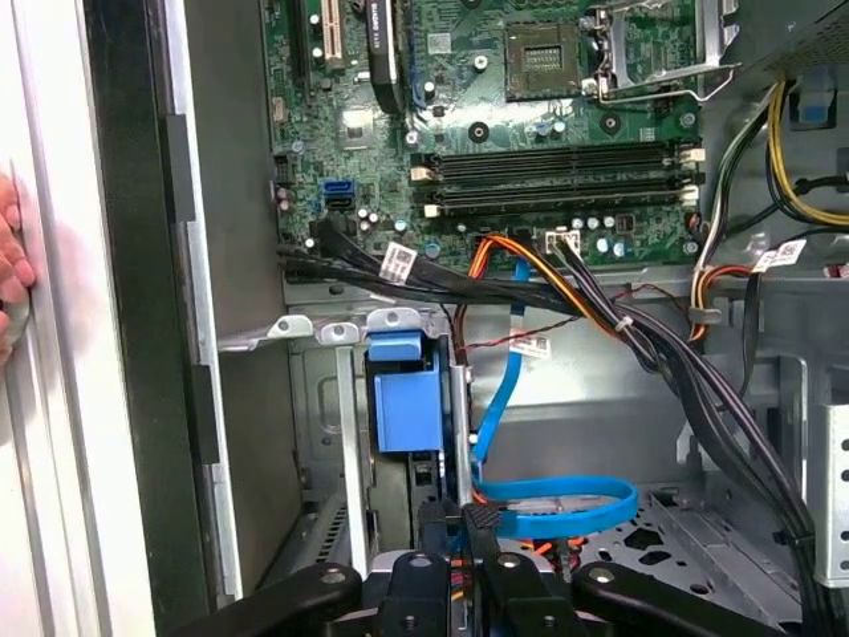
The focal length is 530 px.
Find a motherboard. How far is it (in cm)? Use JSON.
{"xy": [438, 125], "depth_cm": 30.2}
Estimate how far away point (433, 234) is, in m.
0.307
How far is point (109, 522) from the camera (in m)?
0.350
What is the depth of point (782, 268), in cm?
23.1
